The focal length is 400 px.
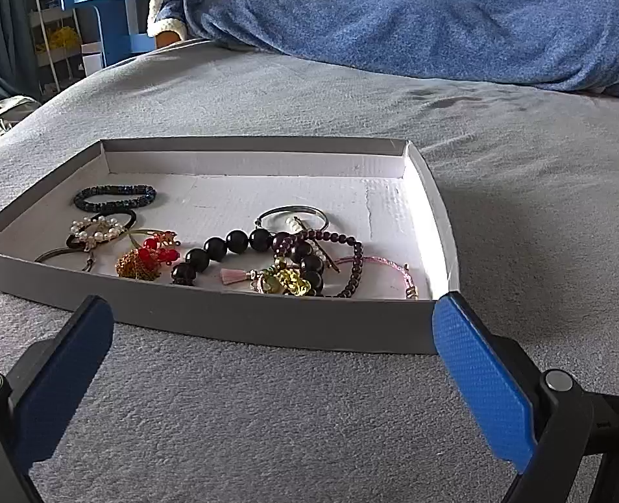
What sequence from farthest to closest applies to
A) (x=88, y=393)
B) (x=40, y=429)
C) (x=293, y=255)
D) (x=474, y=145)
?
(x=474, y=145), (x=293, y=255), (x=88, y=393), (x=40, y=429)

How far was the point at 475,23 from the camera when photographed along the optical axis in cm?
72.6

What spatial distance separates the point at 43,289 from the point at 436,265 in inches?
8.85

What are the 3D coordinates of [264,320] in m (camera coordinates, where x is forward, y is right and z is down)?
(0.181, -0.020, 0.032)

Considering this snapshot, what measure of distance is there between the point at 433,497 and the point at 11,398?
14.4cm

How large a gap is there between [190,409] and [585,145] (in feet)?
1.744

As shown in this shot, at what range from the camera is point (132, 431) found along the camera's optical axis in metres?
0.151

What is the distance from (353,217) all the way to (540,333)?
0.154 metres

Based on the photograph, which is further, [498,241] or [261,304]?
[498,241]

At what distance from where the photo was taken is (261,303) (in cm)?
17.4

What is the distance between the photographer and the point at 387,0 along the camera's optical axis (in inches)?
30.48

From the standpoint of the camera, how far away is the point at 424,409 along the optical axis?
0.164 metres

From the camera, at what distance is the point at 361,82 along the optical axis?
2.158 feet

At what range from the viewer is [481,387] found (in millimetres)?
85

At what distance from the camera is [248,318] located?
0.182 meters

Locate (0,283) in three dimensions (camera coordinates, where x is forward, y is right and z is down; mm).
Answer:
(202, -197, 29)

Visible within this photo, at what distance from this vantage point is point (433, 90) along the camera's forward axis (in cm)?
61.6

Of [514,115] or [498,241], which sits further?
[514,115]

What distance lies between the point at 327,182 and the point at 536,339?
8.25 inches

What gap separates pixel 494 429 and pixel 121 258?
0.736 ft

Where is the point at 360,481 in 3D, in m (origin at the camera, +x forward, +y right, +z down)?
(0.138, 0.022, 0.091)

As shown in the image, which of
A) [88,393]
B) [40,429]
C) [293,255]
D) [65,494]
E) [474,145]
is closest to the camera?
[40,429]

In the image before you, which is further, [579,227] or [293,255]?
[579,227]
